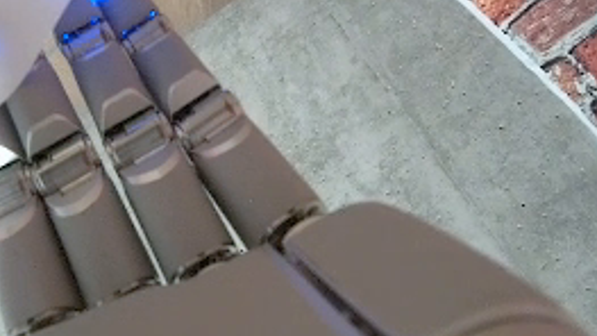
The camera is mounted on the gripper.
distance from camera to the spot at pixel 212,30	839 millimeters
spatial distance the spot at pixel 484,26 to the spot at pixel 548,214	258 millimeters
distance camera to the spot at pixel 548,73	848 millimeters
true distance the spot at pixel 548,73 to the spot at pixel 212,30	474 millimeters
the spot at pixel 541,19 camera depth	806 millimeters
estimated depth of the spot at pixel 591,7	752 millimeters
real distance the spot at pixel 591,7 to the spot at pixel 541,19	62 millimeters
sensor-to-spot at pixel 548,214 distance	828 millimeters
